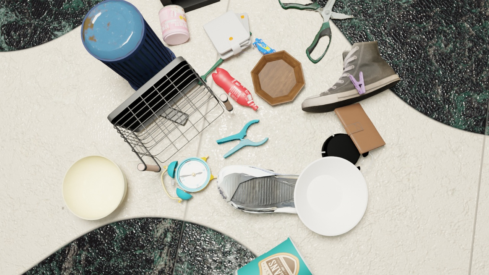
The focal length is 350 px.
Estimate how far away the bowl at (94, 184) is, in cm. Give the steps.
Edges: (61, 188), (127, 188)
Actual span across the view ≈ 15.7 cm
Span in pixels = 127 - 61 = 66 px
Depth = focal length × actual span / span in pixels = 350 × 15.7 / 66 = 83.3 cm
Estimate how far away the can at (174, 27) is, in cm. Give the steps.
Edges: (170, 5), (177, 44)
Actual span across the view ≈ 10.3 cm
Span in pixels = √((177 - 170)² + (44 - 5)²) = 40 px
Depth = focal length × actual span / span in pixels = 350 × 10.3 / 40 = 90.1 cm
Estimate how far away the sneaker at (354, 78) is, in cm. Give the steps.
Edges: (302, 109), (389, 65)
Actual span across the view ≈ 23.1 cm
Span in pixels = √((389 - 302)² + (109 - 65)²) = 97 px
Depth = focal length × actual span / span in pixels = 350 × 23.1 / 97 = 83.4 cm
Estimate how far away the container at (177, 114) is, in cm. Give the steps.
Edges: (137, 168), (217, 97)
Actual span across the view ≈ 24.2 cm
Span in pixels = √((217 - 137)² + (168 - 97)²) = 107 px
Depth = focal length × actual span / span in pixels = 350 × 24.2 / 107 = 79.2 cm
